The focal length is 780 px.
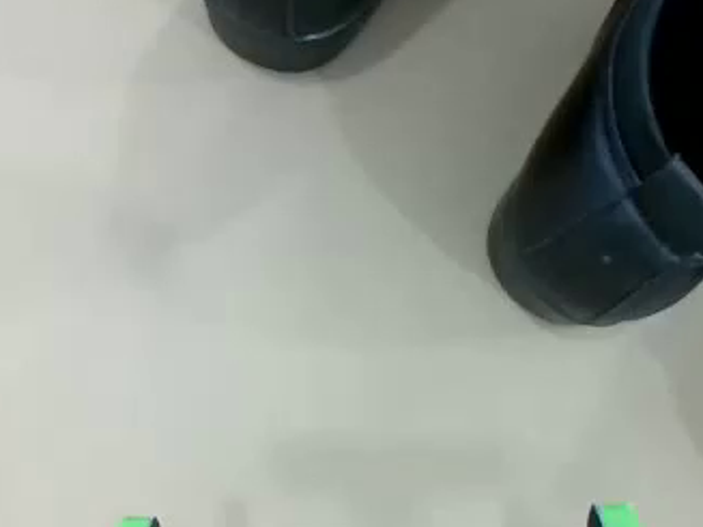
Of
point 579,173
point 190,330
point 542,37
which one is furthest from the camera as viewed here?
point 542,37

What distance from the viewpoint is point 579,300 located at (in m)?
0.24

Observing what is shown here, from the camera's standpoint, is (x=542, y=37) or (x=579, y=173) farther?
(x=542, y=37)

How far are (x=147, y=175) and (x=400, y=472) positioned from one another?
0.445 feet

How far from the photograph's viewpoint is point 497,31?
29.9 cm

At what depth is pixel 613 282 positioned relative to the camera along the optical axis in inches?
8.84

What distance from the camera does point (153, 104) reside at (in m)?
0.27

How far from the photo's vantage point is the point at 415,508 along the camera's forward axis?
25.7cm

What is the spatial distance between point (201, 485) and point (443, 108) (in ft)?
0.53

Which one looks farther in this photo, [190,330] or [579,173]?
[190,330]

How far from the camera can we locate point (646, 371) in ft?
0.91

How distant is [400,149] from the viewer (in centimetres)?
28.3

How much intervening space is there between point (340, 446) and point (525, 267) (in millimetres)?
86

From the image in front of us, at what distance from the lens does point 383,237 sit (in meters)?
0.28

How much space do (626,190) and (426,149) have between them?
9.9 centimetres

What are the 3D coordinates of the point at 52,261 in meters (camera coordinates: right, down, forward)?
(-0.103, -0.002, 0.257)

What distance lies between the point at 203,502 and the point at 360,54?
171 millimetres

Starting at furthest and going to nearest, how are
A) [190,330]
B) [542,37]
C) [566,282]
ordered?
[542,37], [190,330], [566,282]

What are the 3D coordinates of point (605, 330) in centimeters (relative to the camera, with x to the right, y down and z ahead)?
(9.4, 2.4, 27.9)

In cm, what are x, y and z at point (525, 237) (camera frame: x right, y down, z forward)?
(5.5, -0.8, 24.1)

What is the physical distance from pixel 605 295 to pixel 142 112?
0.17 metres

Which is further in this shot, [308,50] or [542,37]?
[542,37]

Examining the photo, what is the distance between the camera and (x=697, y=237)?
0.654 ft
